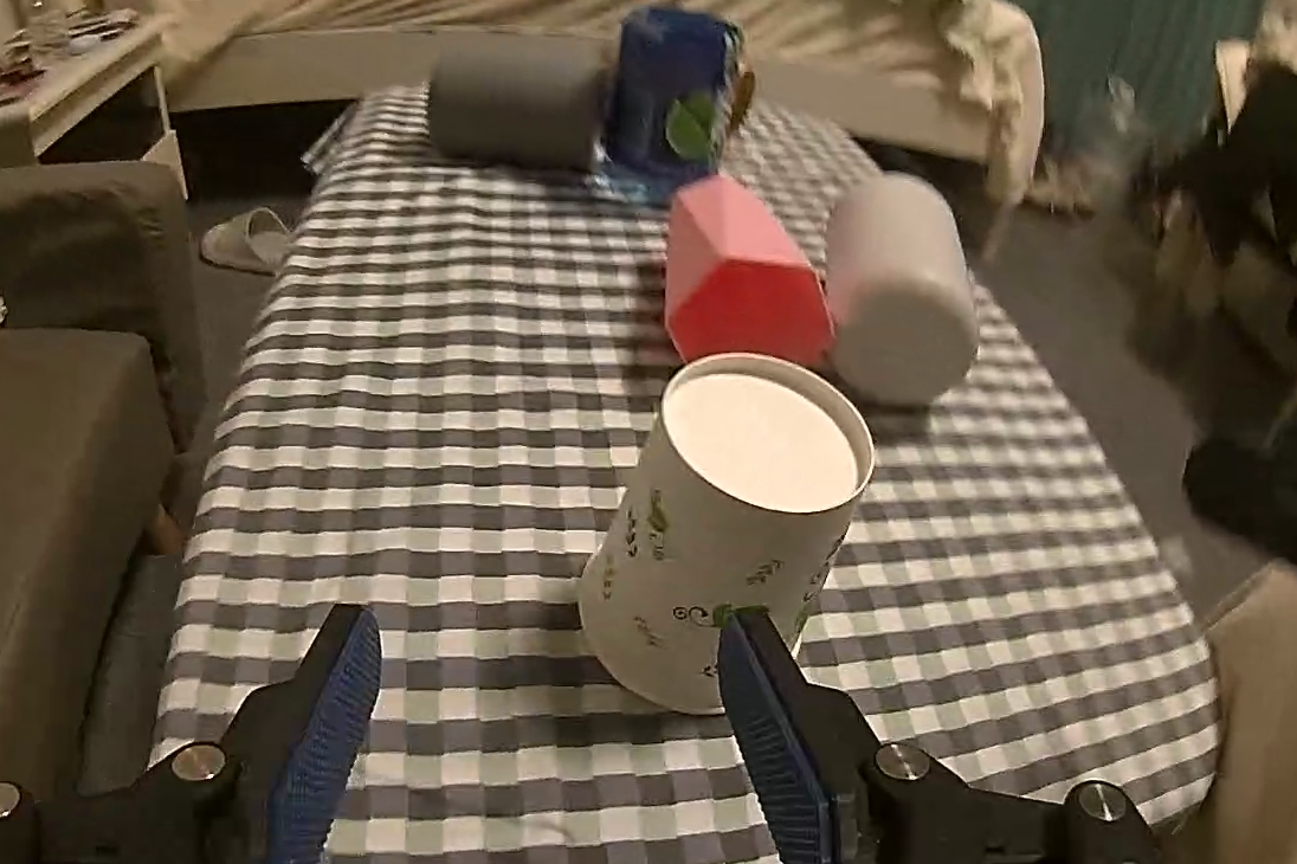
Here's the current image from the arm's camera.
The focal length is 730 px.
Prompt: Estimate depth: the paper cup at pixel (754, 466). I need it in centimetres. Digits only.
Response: 15.5

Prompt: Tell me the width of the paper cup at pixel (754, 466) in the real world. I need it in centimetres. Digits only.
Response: 5.3

